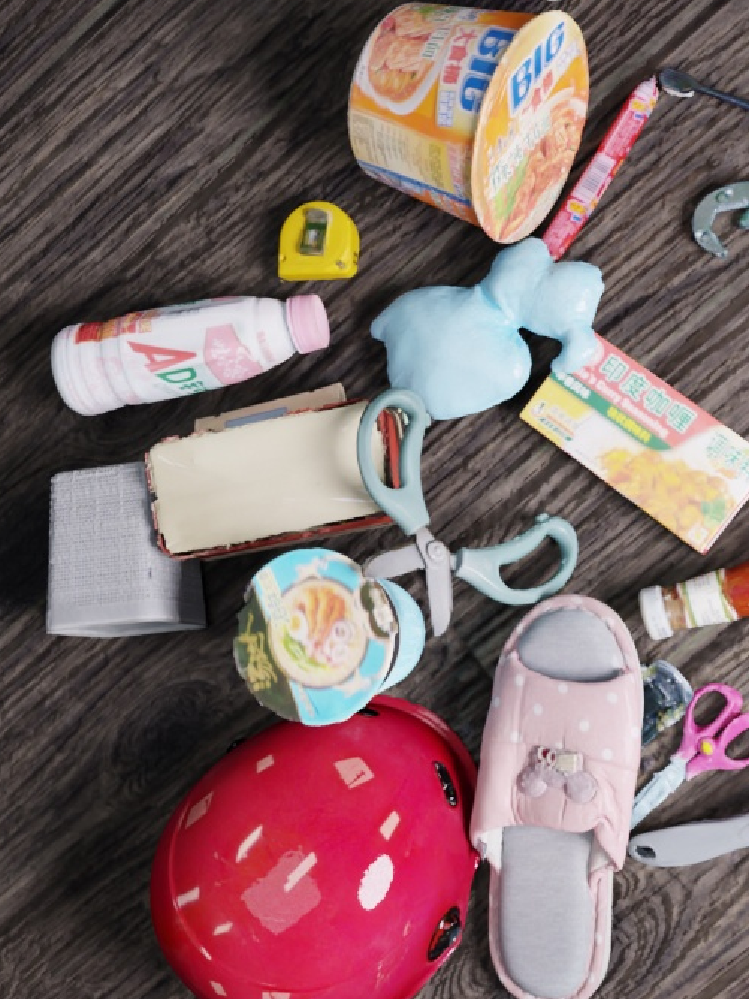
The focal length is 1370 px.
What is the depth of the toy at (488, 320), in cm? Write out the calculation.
Opposite edges: (388, 379), (603, 281)
True span ~ 16.2 cm
Span in the image = sqrt((603 - 388)**2 + (379 - 281)**2) = 236 px
Distance from the camera = focal length * true span / span in the image = 1370 * 16.2 / 236 = 94.0 cm
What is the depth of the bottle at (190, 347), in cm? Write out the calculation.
Opposite edges: (52, 375), (328, 317)
True span ~ 20.5 cm
Span in the image = sqrt((328 - 52)**2 + (375 - 317)**2) = 282 px
Distance from the camera = focal length * true span / span in the image = 1370 * 20.5 / 282 = 99.6 cm
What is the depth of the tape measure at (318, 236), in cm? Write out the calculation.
Opposite edges: (278, 242), (360, 242)
True span ~ 6.0 cm
Span in the image = 360 - 278 = 82 px
Distance from the camera = focal length * true span / span in the image = 1370 * 6.0 / 82 = 100.2 cm
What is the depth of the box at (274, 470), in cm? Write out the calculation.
Opposite edges: (151, 504), (398, 459)
True span ~ 17.2 cm
Span in the image = sqrt((398 - 151)**2 + (504 - 459)**2) = 251 px
Distance from the camera = focal length * true span / span in the image = 1370 * 17.2 / 251 = 93.9 cm
